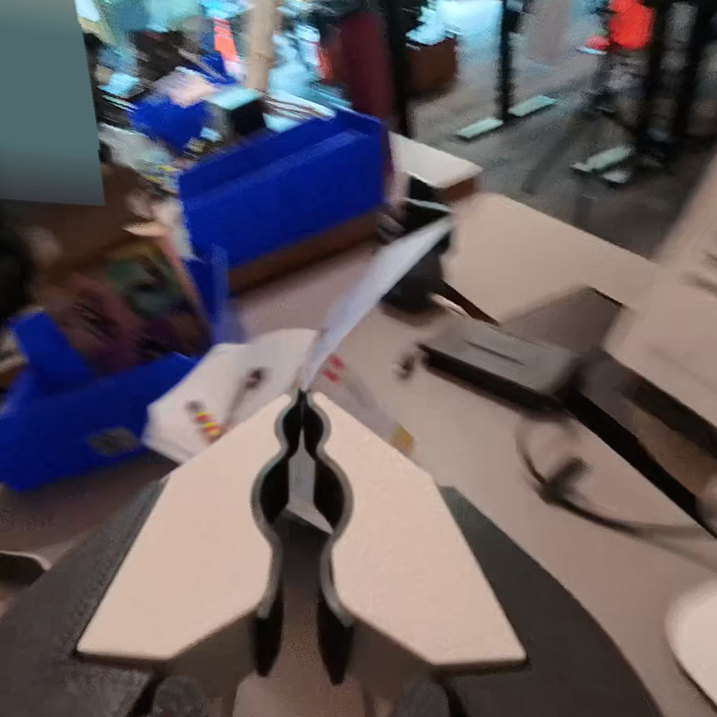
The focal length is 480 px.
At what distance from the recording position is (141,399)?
41.1cm

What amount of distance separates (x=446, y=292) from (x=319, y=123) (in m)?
0.424

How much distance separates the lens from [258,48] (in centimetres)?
104.9

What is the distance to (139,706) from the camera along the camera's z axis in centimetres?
5.0

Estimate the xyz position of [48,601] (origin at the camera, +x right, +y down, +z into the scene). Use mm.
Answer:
(-46, 36, 61)

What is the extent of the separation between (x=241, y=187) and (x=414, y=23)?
4.581 m

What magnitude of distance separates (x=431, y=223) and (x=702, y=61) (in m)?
2.048

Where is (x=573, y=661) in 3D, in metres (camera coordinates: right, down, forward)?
(0.029, 0.041, 0.062)

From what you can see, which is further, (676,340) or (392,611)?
(676,340)

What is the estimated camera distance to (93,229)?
1.573ft

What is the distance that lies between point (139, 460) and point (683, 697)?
448mm

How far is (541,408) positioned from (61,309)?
0.461m

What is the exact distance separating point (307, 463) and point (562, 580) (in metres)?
0.181

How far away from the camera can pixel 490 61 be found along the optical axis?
448.2 cm

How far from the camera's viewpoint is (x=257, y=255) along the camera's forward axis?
27.41 inches

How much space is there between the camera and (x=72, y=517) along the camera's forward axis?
16.08 inches

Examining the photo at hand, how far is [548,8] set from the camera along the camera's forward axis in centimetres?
304.5

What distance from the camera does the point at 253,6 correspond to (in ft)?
3.642

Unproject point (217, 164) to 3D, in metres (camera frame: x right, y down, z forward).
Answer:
(-0.228, -0.295, 0.792)
